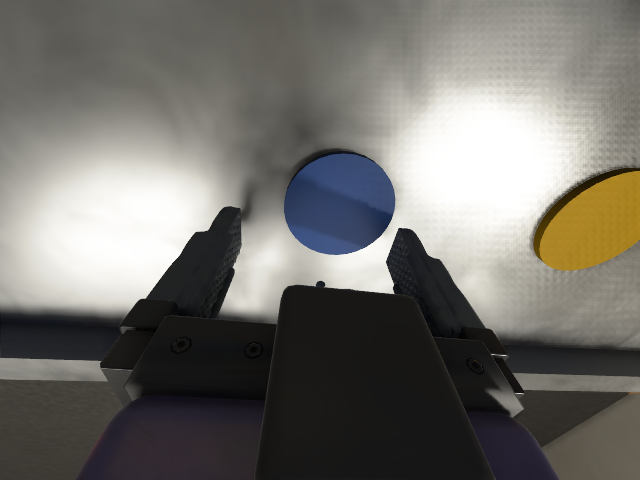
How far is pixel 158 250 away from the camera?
17.5 cm

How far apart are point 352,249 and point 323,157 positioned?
2.64 inches

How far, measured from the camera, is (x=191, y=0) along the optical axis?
0.349 ft

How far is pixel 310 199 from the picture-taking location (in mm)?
153

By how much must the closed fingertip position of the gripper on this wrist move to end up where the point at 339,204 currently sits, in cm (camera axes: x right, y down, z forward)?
(1.3, -2.0, -0.2)

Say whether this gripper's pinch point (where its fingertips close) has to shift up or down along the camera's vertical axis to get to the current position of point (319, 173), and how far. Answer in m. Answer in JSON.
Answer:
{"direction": "up", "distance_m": 0.036}

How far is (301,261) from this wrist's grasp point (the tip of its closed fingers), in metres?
0.04

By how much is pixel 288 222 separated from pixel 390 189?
0.218 feet

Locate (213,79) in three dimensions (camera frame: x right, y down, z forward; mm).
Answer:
(-52, -78, 122)

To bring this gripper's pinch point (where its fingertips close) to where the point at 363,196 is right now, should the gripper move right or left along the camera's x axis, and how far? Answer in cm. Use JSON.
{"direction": "right", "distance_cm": 2.7}

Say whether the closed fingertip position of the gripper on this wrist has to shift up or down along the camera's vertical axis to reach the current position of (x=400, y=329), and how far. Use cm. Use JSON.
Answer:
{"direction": "down", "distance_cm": 2.0}

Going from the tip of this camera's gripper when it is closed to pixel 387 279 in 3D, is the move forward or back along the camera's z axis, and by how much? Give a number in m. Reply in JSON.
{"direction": "forward", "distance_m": 0.043}

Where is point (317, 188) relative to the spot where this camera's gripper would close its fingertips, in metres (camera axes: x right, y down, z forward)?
(-0.001, -0.029, -0.009)

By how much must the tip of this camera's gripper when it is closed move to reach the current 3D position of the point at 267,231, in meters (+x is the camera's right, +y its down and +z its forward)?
(-0.035, -0.004, 0.013)

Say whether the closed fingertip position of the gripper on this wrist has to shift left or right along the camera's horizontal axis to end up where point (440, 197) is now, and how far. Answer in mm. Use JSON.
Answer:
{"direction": "right", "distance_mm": 79}

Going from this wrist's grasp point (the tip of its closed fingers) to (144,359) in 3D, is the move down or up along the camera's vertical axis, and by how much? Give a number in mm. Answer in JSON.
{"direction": "down", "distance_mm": 30}

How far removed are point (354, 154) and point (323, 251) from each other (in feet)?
0.22

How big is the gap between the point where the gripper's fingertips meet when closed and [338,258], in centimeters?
3.6

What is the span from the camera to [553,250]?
18.6cm

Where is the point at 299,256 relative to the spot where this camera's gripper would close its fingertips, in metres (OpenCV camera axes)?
(-0.014, 0.014, 0.026)
